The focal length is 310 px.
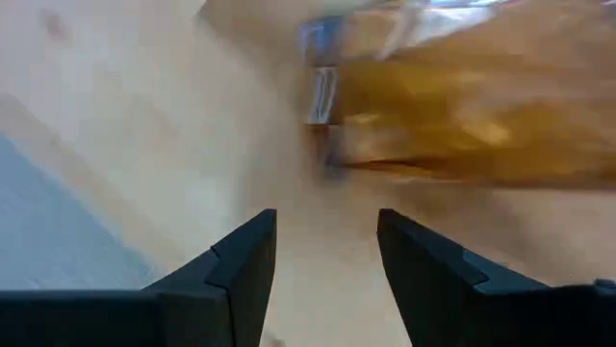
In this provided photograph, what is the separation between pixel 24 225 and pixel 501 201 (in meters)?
0.26

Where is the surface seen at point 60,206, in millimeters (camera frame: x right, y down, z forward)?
(-138, 18, 172)

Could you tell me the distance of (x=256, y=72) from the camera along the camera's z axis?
0.520 feet

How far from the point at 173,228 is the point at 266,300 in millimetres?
97

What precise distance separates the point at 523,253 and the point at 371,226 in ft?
0.25

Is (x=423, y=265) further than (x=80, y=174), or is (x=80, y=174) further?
(x=80, y=174)

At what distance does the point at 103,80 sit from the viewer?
16.9 centimetres

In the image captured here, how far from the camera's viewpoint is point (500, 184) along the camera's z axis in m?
0.15

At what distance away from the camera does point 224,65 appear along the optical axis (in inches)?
6.30

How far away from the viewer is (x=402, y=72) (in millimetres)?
143

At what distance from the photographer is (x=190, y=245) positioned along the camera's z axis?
0.17 meters

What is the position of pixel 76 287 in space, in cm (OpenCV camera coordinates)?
(-12.8, 6.3, 17.1)

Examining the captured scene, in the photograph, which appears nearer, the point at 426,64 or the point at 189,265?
the point at 189,265

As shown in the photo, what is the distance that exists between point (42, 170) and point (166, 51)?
0.10 meters

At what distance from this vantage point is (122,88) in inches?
6.59

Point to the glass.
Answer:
(452, 106)

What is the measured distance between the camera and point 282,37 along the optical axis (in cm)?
15.7
